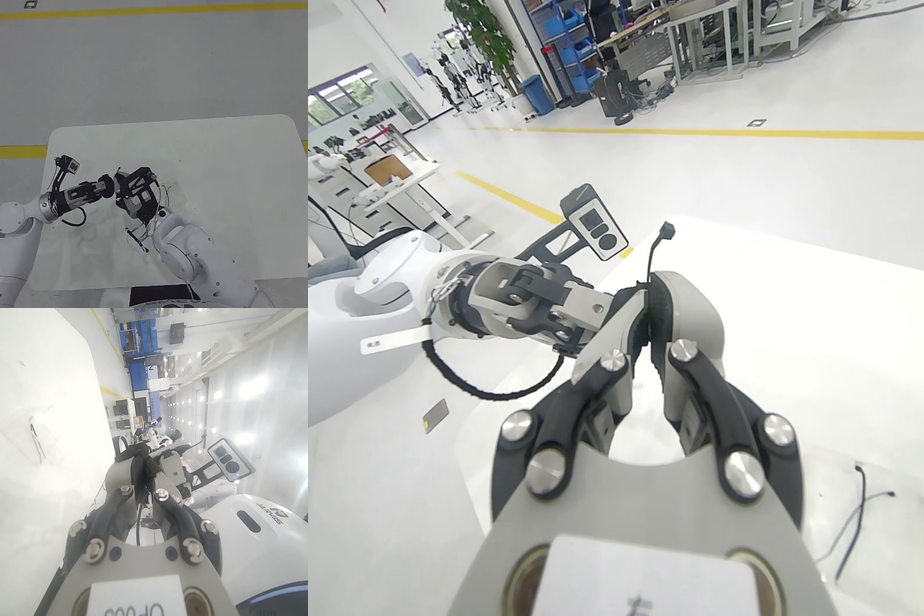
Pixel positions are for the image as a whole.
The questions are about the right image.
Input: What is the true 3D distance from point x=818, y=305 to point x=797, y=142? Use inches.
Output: around 79.0 in
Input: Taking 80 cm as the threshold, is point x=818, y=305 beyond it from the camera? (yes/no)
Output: no
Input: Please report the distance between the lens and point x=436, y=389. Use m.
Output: around 1.781 m
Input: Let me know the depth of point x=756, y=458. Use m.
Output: around 0.061 m
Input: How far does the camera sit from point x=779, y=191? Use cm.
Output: around 142.6 cm
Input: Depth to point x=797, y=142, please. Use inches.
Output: around 63.5 in
